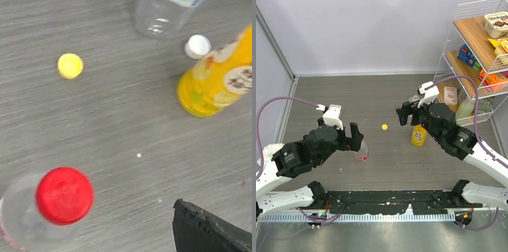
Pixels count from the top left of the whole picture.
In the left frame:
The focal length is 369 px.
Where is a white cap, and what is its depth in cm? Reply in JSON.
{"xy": [198, 46], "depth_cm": 50.8}
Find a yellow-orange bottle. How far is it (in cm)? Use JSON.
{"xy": [237, 70], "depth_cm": 39.3}
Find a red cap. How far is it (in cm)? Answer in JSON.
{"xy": [64, 195], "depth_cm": 19.7}
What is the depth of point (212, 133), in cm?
49.5
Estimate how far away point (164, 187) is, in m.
0.463
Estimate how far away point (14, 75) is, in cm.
45.3
